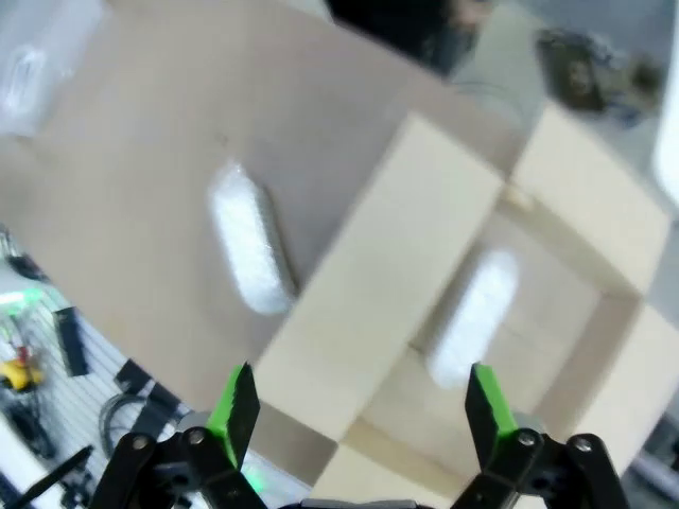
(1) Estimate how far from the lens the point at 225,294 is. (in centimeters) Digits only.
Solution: 51.6
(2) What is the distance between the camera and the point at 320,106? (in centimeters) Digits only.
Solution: 50.5
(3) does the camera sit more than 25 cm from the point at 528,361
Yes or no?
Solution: yes
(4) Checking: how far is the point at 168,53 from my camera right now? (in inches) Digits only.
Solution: 20.2
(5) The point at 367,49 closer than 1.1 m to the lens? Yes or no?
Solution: yes
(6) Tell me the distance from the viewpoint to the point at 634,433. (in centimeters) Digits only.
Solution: 37.2
